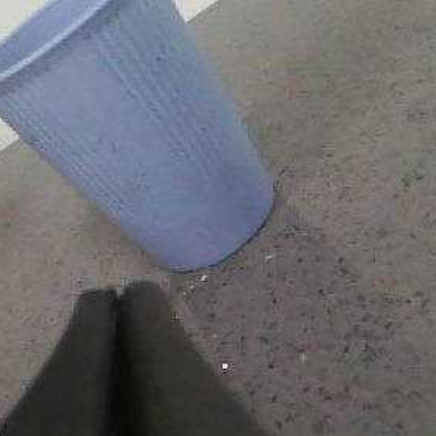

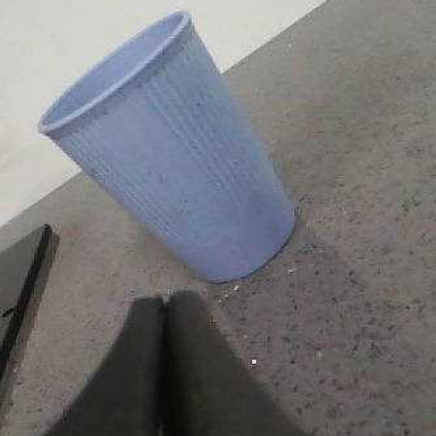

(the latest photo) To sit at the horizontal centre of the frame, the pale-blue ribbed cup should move right.
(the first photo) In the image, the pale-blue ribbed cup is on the left.
